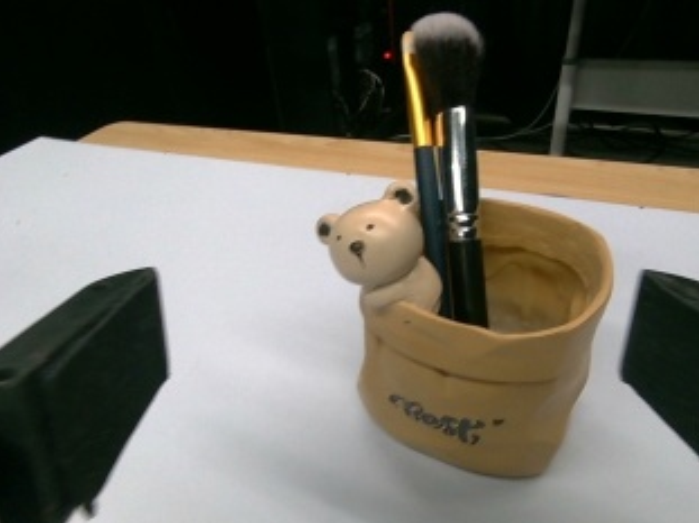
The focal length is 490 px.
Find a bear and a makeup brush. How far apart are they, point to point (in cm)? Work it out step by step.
Bear: at (371, 236), depth ≈ 13.4 cm
Makeup brush: at (448, 39), depth ≈ 16.7 cm
Difference in the image plane ≈ 7.6 cm
Depth difference = 16.7 - 13.4 = 3.3 cm
Straight-line distance = sqrt(difference in the image plane^2 + depth difference^2) = sqrt(7.6^2 + 3.3^2) = 8.3 cm
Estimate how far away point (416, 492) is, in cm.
17.7
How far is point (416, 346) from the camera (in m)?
0.145
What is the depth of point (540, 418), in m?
0.151
